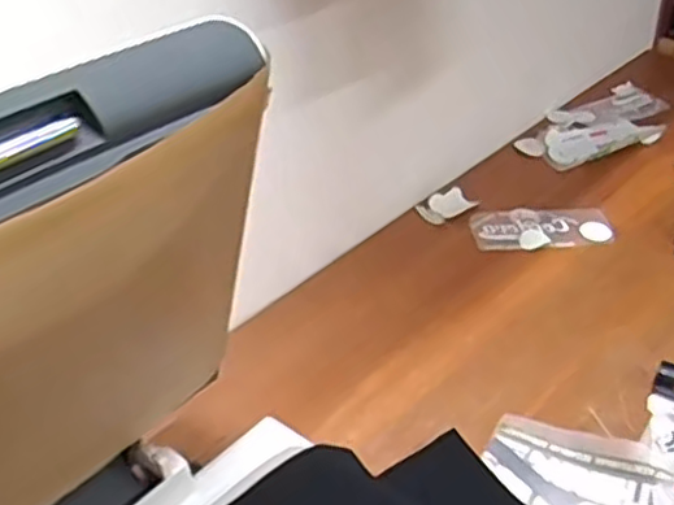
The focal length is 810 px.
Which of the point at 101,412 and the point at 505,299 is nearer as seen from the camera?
the point at 101,412

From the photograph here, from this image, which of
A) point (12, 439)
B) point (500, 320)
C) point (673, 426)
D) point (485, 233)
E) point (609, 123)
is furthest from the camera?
point (609, 123)

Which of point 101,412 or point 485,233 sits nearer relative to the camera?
point 101,412

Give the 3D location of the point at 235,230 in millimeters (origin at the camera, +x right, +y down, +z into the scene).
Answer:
(-88, -19, 773)

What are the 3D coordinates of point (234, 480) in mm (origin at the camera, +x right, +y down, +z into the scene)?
(-102, 238, 860)

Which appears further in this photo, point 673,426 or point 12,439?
point 673,426

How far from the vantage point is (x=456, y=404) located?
1059mm

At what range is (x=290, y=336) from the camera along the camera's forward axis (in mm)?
1201

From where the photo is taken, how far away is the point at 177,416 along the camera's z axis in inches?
42.02

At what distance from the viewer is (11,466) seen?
29.63 inches

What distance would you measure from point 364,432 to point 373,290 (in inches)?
11.03

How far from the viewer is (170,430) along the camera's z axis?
1.059 m

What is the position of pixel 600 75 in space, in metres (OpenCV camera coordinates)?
(0.629, -0.423, 1.861)

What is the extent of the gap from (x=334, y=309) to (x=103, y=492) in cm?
45.0

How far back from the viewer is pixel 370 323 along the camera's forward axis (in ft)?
3.899

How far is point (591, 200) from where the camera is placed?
57.46 inches

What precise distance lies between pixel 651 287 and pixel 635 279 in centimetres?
2.8

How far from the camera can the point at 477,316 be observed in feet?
3.848

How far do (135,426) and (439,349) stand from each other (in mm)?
443

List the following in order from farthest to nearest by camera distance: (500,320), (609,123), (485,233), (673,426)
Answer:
(609,123) > (485,233) > (500,320) > (673,426)

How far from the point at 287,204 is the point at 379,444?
0.419 m

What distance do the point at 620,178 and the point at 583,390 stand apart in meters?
0.576

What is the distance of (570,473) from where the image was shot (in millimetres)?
953
